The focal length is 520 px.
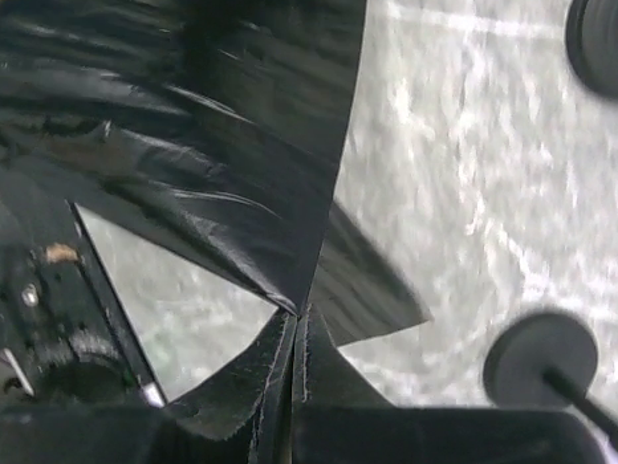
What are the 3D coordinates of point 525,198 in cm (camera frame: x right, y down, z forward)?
(18.0, -2.8, 42.9)

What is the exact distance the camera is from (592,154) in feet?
1.409

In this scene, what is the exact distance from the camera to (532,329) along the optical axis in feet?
1.486

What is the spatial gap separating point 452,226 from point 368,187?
0.081 meters

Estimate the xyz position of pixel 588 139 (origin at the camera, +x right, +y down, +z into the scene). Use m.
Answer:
(0.230, -0.076, 0.425)

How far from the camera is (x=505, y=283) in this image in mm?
447

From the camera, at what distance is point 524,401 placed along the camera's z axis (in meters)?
0.466

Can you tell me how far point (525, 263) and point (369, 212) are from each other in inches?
5.96

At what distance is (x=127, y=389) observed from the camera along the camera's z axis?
0.392 meters

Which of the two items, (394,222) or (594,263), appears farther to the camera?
(594,263)

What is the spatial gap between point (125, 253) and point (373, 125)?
0.675 feet

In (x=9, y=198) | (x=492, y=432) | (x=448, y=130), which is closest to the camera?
(x=492, y=432)

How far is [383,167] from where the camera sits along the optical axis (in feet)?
1.313

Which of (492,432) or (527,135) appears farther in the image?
(527,135)

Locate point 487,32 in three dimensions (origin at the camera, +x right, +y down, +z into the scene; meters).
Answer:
(0.132, -0.148, 0.386)

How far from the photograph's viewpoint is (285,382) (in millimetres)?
90

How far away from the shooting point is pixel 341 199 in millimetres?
402

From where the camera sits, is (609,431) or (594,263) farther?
(594,263)

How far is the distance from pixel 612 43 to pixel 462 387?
1.013ft

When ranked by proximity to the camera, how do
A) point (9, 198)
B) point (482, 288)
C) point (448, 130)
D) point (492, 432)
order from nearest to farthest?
point (492, 432)
point (9, 198)
point (448, 130)
point (482, 288)

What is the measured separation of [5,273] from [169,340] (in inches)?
4.89

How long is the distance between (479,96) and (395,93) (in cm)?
6.7

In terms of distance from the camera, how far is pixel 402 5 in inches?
14.60
